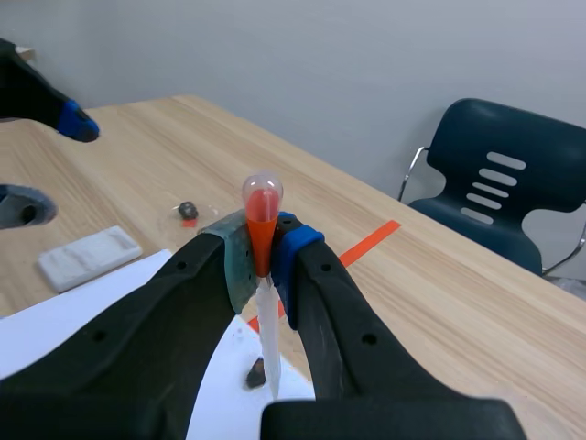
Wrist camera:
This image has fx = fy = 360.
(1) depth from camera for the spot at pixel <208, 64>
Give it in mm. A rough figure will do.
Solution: 1272 mm
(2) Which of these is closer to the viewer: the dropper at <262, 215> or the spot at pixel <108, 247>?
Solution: the dropper at <262, 215>
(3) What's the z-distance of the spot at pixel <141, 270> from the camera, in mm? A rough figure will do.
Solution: 443 mm
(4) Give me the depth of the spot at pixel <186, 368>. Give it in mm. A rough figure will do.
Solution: 83 mm
